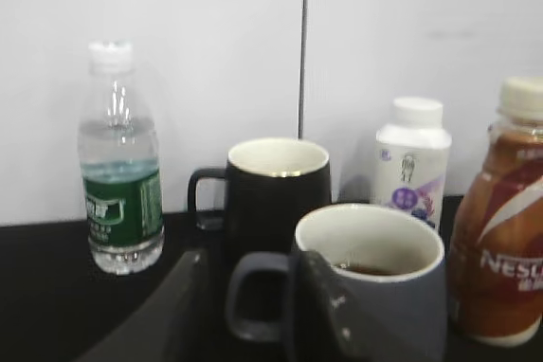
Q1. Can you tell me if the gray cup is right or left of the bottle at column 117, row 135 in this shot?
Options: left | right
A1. right

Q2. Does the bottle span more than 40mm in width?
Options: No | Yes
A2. Yes

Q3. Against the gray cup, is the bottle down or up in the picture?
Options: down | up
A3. up

